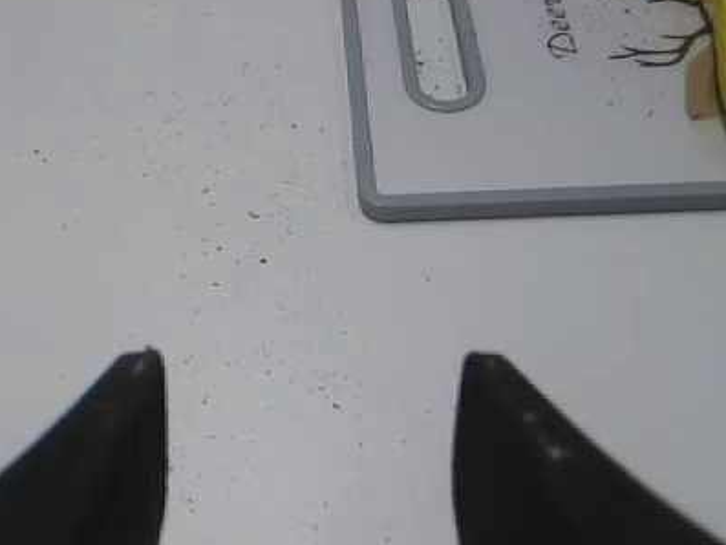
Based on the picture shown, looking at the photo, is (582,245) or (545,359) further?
(582,245)

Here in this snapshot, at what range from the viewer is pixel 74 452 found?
0.297 feet

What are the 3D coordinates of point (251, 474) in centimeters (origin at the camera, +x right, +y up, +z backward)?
(-4.2, -7.5, -34.4)

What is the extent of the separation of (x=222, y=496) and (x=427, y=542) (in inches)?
2.97

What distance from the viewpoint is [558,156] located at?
0.423 metres

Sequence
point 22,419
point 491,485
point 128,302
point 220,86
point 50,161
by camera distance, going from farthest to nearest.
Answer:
point 220,86 → point 50,161 → point 128,302 → point 22,419 → point 491,485

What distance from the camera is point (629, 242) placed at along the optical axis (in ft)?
1.334

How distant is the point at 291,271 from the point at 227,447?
0.082 m

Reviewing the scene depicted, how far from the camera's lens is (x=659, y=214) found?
41.6 cm

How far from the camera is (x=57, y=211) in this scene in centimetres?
40.6

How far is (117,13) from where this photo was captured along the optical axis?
478 mm

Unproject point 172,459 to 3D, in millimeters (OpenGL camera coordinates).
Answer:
(-72, -71, -346)

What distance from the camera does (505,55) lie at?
45.9cm

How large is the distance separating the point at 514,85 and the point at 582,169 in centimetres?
5.9

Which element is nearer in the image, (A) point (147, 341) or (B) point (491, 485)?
(B) point (491, 485)

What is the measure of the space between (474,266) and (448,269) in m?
0.011

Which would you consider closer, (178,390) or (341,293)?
(178,390)

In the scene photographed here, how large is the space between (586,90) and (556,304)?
0.121 meters

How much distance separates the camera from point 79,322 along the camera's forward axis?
37.5 centimetres

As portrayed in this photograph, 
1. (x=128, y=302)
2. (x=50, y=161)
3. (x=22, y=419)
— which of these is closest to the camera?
(x=22, y=419)

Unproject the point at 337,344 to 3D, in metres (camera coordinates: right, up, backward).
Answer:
(-0.011, -0.029, -0.375)

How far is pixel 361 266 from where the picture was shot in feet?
1.295

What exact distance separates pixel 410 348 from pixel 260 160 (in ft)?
0.392
